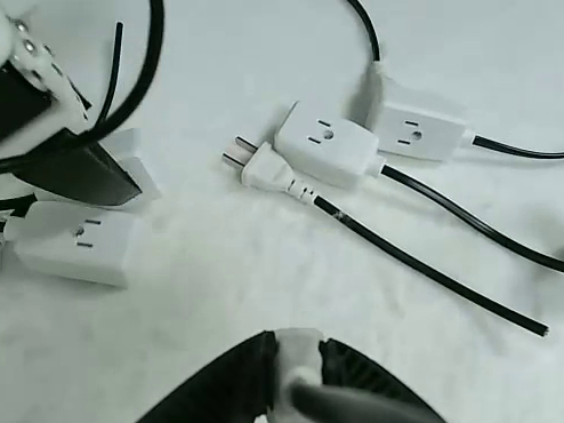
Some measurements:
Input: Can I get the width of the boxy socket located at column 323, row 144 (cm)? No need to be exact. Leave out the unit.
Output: 3
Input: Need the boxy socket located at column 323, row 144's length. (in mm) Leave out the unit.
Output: 50
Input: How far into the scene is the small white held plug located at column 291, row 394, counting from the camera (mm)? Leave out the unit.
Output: 113
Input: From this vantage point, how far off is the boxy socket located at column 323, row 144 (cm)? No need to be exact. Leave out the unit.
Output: 26
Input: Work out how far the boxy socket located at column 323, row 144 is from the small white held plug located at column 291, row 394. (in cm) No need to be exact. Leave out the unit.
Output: 17
